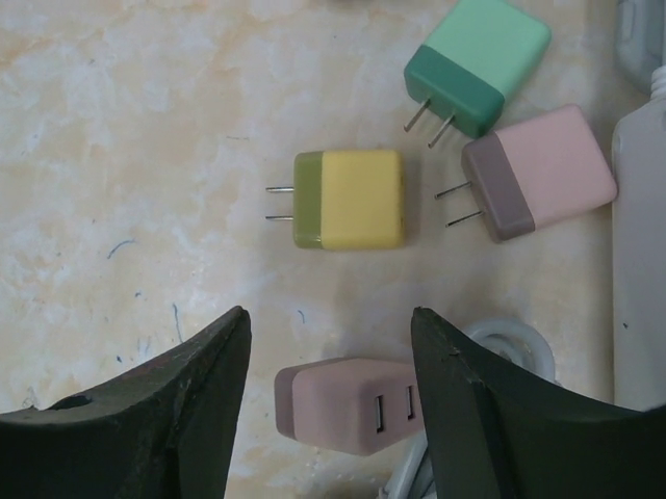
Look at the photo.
### Nudging the green plug seen at (476, 59) sideways with fingers on its right side in the camera's view: toward the gripper or away from the gripper? Answer in JSON.
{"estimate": "toward the gripper"}

### Relative to the green plug seen at (476, 59), is a rightward gripper move in the camera view a move toward or away from it? Answer in JSON.
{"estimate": "toward"}

